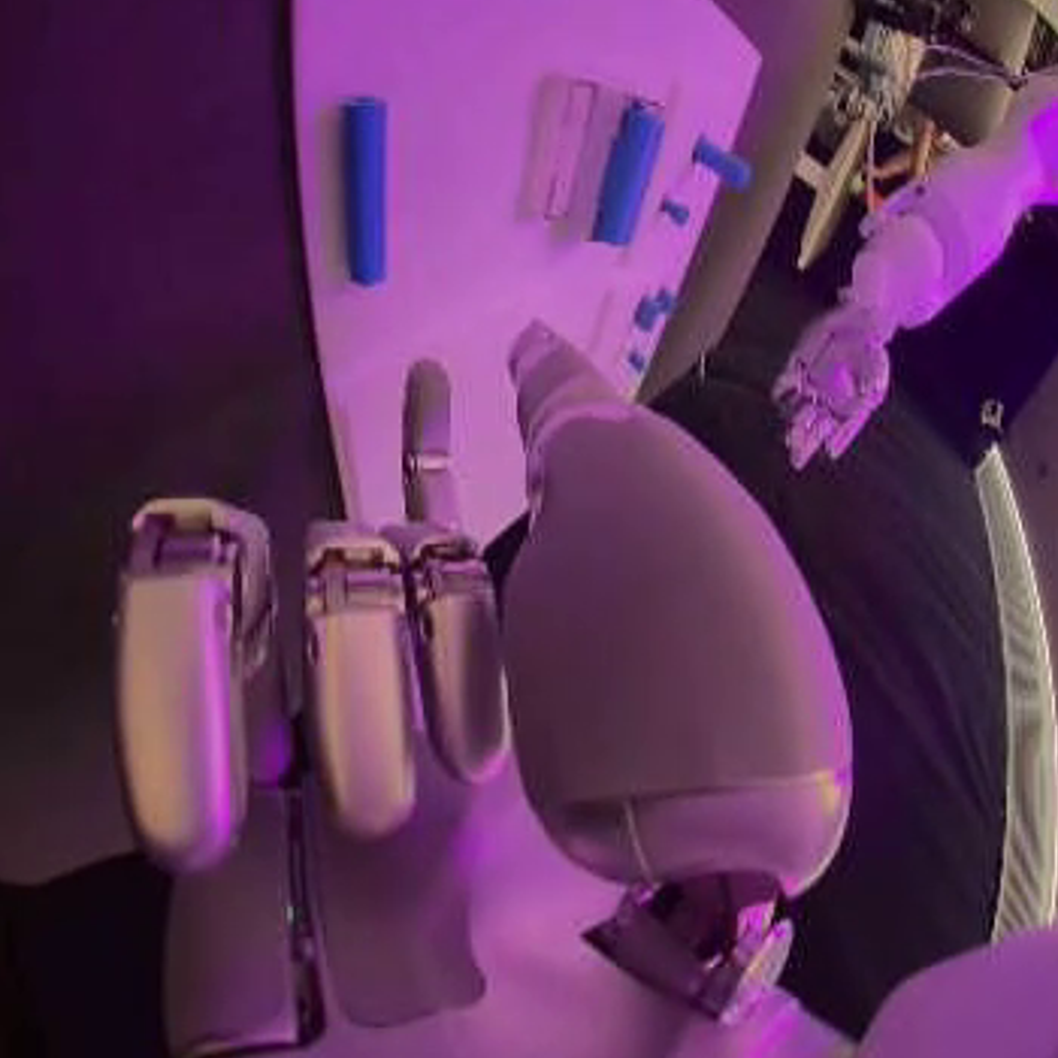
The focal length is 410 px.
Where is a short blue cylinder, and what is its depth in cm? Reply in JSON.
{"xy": [367, 119], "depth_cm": 9.4}
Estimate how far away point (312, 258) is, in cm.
12.1
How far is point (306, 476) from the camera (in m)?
0.18
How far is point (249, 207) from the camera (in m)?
0.10
